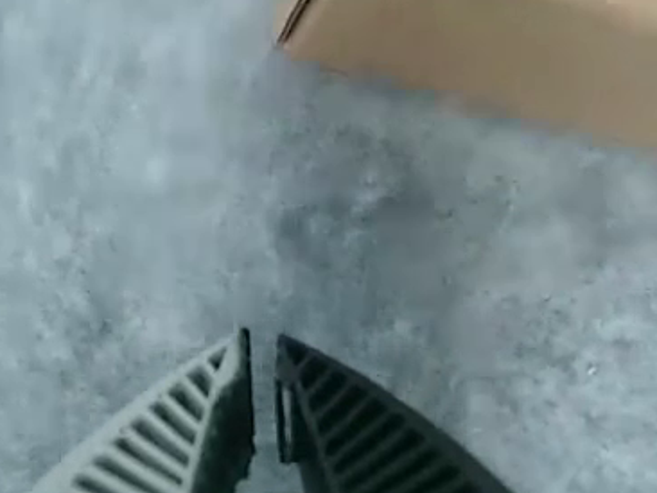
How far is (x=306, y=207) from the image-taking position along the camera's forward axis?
167mm

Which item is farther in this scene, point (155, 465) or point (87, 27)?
point (87, 27)

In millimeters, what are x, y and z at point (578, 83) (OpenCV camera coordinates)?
(51, -33, 165)

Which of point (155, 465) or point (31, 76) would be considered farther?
point (31, 76)

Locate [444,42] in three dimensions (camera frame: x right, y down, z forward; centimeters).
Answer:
(2.3, -4.0, 15.9)

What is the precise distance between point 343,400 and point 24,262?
6.9 centimetres

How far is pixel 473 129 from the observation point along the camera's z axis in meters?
0.18

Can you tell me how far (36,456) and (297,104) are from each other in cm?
8.5

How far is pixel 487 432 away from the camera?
0.17 meters

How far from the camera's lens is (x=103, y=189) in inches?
6.18

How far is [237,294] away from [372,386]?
0.05m

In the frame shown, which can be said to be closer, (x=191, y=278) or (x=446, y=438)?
(x=446, y=438)

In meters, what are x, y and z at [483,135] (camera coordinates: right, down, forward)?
(0.035, -0.025, 0.181)

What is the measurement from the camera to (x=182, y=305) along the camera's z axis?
15.6 centimetres

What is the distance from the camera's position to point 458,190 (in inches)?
6.94

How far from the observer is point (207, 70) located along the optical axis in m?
0.17

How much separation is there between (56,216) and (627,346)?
0.406ft

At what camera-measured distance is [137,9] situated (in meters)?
0.17

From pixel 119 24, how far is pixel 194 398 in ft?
0.27

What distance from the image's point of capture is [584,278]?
0.590ft

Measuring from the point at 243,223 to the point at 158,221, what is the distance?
16 mm
